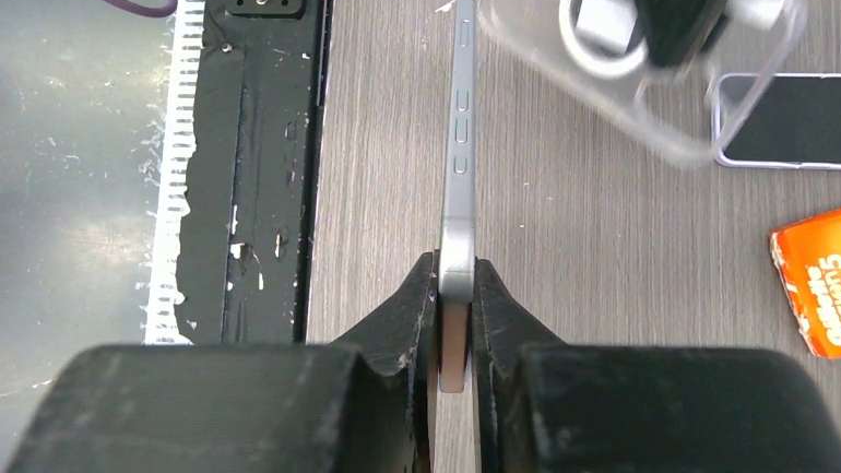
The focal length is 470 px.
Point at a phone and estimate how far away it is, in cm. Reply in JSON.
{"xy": [831, 120], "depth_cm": 37.1}
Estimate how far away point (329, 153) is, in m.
0.401
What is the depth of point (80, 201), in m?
0.407
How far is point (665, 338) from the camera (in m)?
0.373
